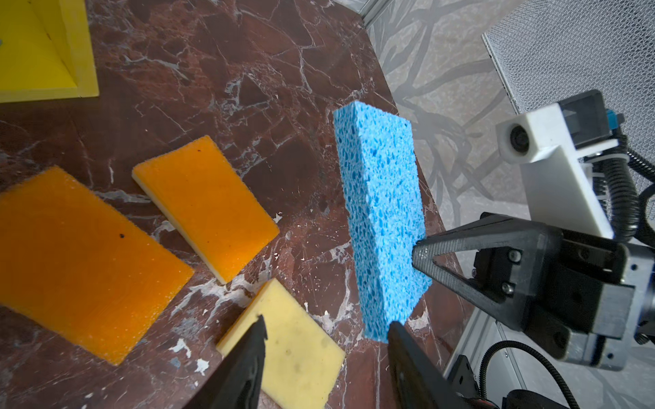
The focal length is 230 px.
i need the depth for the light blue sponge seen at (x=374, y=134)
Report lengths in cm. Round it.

13

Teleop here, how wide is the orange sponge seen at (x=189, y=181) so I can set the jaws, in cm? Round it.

7

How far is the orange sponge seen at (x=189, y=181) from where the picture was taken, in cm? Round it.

20

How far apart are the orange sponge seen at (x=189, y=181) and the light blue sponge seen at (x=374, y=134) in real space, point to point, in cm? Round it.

17

